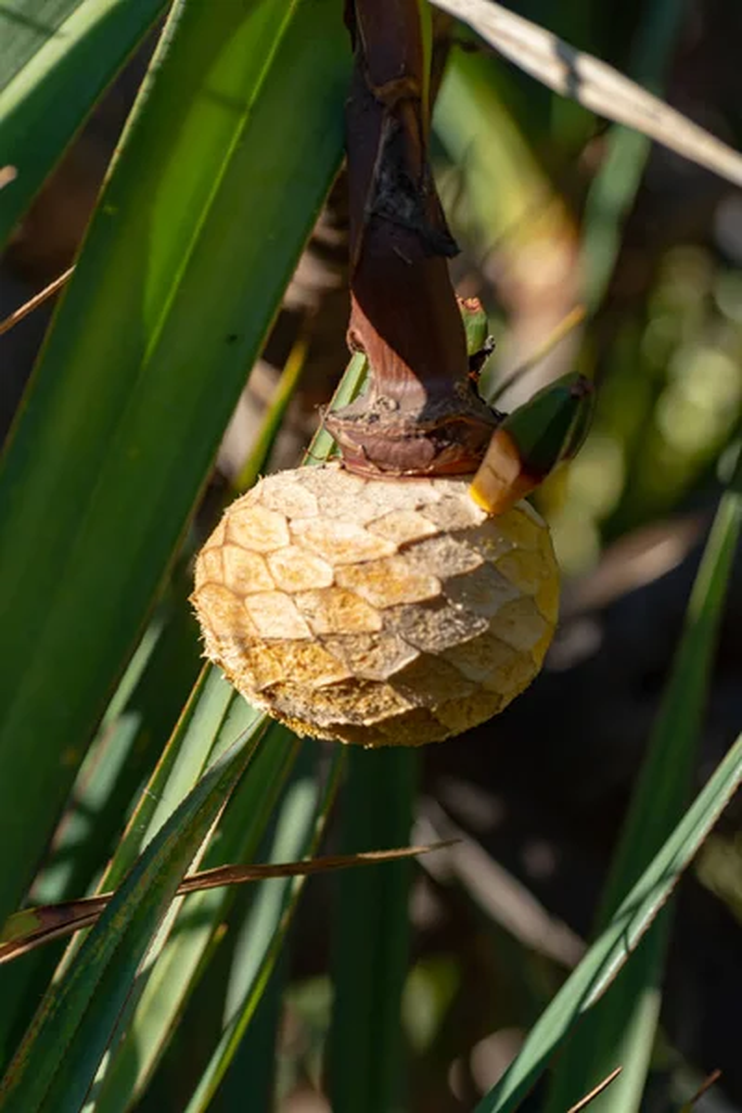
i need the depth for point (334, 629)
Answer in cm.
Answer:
~52.0 centimetres
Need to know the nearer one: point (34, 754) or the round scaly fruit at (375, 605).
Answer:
The round scaly fruit at (375, 605)
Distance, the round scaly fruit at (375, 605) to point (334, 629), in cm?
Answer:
~1.1 centimetres
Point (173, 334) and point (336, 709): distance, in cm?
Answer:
~14.0 centimetres
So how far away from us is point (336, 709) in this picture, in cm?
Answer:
~53.2 centimetres
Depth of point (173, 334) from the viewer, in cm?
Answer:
~62.0 centimetres
